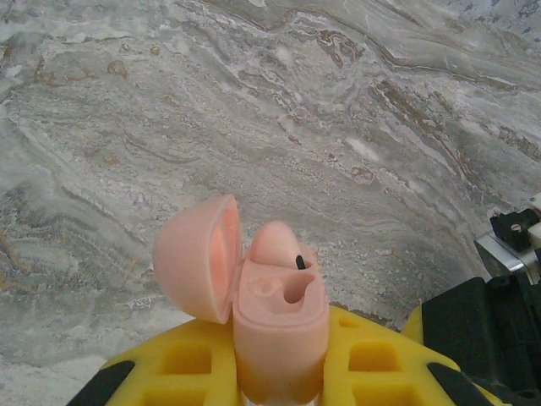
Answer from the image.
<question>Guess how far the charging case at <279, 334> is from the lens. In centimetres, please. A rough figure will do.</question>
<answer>6cm.</answer>
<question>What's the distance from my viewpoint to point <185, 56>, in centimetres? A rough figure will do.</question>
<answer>26cm.</answer>
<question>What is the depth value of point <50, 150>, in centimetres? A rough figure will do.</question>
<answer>20cm.</answer>
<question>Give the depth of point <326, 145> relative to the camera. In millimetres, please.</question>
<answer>274mm.</answer>
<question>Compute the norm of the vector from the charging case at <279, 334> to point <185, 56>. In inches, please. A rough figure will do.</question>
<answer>10in.</answer>
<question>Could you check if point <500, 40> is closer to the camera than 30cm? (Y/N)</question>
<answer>N.</answer>
